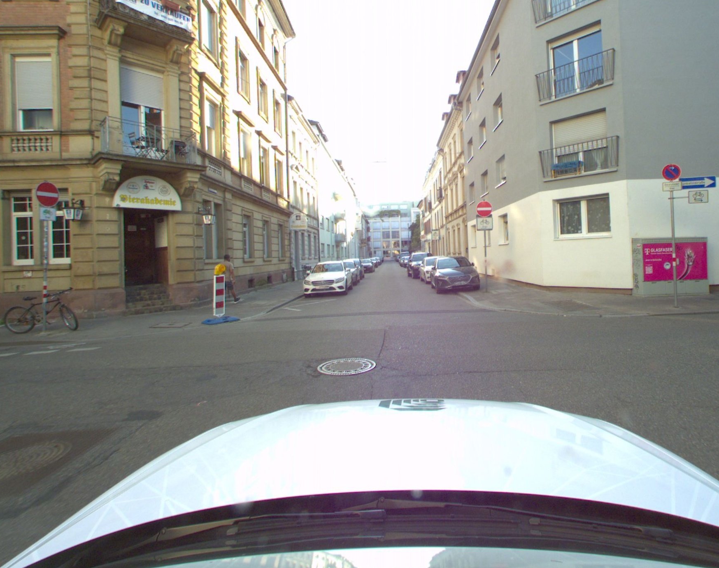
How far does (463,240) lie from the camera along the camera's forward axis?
2823cm

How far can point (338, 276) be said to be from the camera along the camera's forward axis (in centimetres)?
1702

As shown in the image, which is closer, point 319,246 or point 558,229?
point 558,229

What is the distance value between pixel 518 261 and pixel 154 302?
1304 centimetres

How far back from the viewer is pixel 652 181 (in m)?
10.7

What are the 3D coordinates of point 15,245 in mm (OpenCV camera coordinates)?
(-9861, -1180, 12848)

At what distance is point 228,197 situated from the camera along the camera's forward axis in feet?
54.7

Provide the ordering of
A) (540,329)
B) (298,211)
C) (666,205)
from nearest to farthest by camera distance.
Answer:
(540,329)
(666,205)
(298,211)

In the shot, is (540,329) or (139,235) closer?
(540,329)

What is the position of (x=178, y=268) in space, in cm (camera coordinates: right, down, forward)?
(-570, -57, 1365)

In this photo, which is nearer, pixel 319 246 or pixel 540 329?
pixel 540 329

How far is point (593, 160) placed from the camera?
11640mm

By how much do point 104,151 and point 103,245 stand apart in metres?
2.65

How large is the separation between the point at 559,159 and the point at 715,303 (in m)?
6.11

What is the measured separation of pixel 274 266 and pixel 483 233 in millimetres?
11890

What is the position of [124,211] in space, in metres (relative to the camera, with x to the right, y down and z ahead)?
(-7.06, -2.25, 12.98)

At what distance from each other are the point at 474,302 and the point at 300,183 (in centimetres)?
2096

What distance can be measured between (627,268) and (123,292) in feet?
48.8

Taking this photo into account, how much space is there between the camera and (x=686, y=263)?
10.4 m

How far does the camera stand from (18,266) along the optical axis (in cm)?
1242

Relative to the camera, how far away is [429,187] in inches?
2014

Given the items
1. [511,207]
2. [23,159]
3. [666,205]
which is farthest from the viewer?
[511,207]

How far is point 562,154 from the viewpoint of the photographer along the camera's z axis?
40.6 feet
